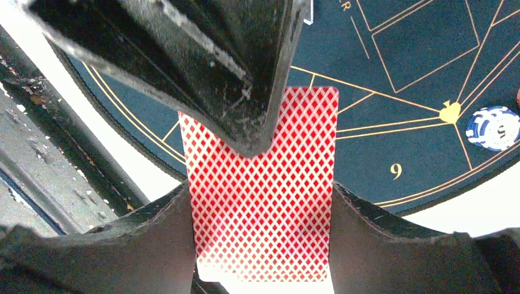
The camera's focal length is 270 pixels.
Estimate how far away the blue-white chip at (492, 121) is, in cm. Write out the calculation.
Physical size ≈ 4.4 cm
Edge pixels: (492, 106), (492, 150)
Apparent size = 150 - 106 = 44 px
Depth = focal length × physical size / apparent size = 270 × 4.4 / 44 = 27.0 cm
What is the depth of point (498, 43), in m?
0.247
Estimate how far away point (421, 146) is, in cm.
26.8
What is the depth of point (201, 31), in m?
0.066
